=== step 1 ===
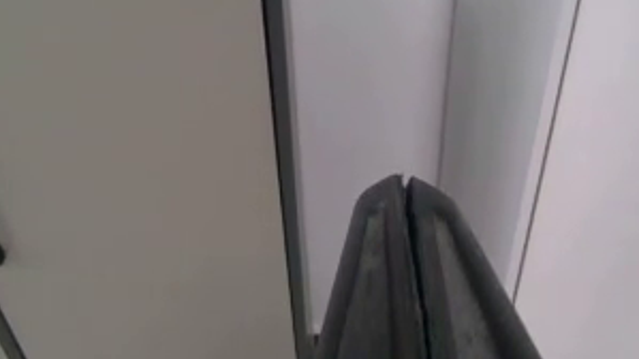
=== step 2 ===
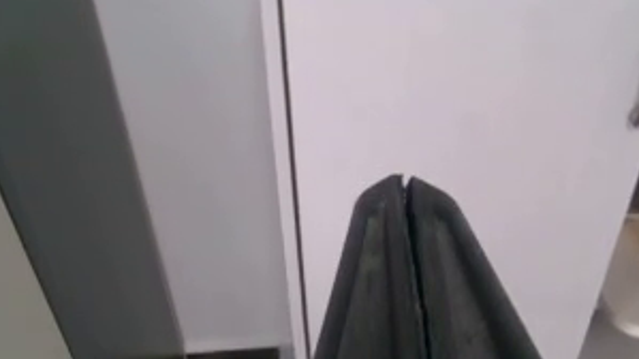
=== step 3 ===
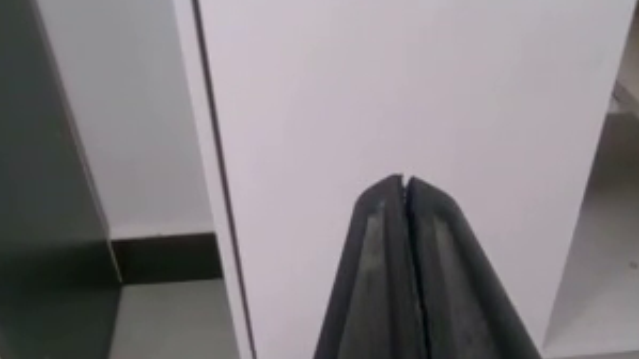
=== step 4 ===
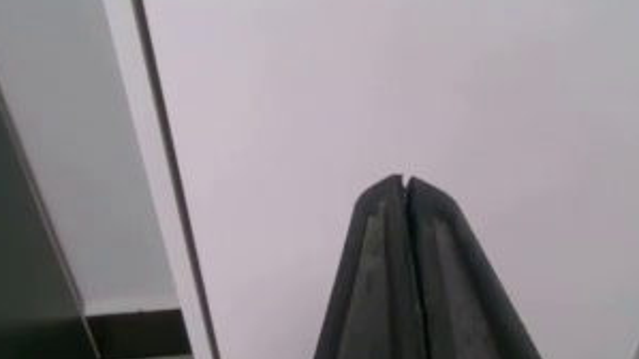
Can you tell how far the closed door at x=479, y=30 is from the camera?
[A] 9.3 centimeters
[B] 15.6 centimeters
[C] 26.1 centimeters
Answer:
[C]
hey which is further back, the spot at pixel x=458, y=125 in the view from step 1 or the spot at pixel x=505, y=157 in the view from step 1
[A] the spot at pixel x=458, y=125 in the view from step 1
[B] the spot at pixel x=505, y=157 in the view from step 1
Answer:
[A]
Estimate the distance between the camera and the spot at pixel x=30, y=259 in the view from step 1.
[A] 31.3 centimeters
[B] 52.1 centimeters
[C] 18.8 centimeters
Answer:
[B]
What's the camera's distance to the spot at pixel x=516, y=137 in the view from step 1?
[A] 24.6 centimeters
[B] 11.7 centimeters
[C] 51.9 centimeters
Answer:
[C]
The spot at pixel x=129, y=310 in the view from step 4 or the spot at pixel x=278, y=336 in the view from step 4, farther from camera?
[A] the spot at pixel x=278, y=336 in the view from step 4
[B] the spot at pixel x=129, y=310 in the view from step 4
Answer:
[B]
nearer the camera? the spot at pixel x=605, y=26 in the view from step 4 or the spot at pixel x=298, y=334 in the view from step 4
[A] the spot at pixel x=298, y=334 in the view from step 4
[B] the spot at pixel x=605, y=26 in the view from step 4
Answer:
[B]
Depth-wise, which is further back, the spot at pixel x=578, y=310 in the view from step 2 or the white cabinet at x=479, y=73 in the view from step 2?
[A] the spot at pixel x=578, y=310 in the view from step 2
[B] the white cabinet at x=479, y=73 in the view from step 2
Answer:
[A]
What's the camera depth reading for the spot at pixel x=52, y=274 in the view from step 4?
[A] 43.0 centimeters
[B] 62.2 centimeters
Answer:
[B]
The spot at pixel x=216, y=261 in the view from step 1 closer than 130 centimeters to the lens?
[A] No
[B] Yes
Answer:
[B]
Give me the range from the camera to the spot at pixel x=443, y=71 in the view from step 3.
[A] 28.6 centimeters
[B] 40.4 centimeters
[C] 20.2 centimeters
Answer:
[B]
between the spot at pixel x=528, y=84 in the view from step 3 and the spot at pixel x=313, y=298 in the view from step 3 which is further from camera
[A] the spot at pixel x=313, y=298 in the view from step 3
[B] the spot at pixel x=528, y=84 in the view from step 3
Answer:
[A]
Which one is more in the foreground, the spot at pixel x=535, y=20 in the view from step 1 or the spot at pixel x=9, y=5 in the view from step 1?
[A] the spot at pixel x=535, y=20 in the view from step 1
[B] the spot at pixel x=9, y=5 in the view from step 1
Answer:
[B]
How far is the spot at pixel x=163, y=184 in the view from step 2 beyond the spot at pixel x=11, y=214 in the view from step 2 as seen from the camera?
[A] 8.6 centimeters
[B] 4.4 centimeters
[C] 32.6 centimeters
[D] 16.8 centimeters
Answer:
[C]
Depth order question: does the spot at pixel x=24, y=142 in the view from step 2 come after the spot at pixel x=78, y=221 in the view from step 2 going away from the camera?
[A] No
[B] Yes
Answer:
[A]
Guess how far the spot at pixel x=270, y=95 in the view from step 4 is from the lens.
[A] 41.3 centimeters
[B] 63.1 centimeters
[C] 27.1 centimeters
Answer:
[C]
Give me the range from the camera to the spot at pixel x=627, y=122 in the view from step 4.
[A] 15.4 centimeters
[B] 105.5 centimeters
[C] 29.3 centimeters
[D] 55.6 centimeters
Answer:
[C]
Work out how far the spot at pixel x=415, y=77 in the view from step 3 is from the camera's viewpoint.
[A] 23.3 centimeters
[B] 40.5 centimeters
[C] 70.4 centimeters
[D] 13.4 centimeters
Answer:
[B]
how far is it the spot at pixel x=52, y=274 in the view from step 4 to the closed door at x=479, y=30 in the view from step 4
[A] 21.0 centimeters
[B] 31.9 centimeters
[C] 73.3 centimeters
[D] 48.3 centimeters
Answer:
[D]
